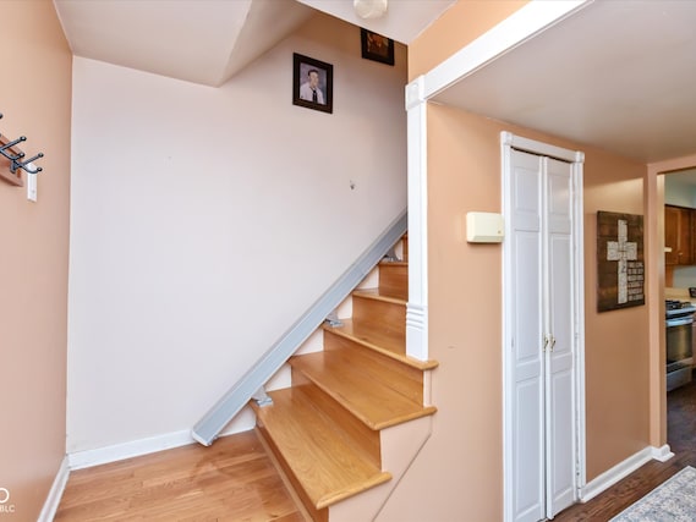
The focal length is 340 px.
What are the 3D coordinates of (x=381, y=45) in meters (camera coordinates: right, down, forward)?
(0.28, -1.85, 2.93)

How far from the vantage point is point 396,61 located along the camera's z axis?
3.04 m

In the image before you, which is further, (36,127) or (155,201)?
(155,201)

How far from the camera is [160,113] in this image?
204cm

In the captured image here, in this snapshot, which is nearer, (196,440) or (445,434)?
(445,434)

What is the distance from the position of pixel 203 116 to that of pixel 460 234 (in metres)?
1.72

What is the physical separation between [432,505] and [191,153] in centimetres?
228

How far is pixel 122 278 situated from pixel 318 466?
148 centimetres

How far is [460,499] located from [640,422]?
1.86m

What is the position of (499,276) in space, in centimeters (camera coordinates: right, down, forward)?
(78, 8, 176)

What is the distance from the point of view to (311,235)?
2515mm

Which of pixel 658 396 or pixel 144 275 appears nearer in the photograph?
pixel 144 275

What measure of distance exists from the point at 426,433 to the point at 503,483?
25.1 inches

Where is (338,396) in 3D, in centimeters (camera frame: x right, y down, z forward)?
(-5, 67, 169)

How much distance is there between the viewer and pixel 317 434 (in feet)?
5.76

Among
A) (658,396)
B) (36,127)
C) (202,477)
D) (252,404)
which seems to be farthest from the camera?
(658,396)

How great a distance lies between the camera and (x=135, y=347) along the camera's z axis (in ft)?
6.51

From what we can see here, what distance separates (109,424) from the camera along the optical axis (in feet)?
6.30

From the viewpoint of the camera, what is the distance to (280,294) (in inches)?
94.1

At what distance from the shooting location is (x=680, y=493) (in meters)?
2.15

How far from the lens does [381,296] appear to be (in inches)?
90.2

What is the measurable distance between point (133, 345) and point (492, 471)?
2.06 m

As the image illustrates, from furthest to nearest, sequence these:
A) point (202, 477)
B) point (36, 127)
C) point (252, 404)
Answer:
1. point (252, 404)
2. point (202, 477)
3. point (36, 127)
